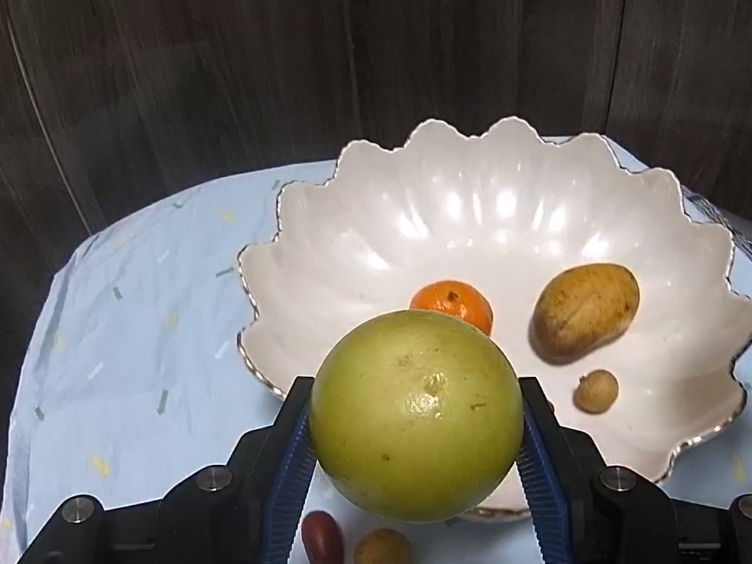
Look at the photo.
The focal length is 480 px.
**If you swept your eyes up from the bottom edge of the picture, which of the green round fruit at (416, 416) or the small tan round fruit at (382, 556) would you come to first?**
the small tan round fruit

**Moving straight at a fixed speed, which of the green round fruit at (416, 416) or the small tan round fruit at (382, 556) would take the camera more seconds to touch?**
the small tan round fruit

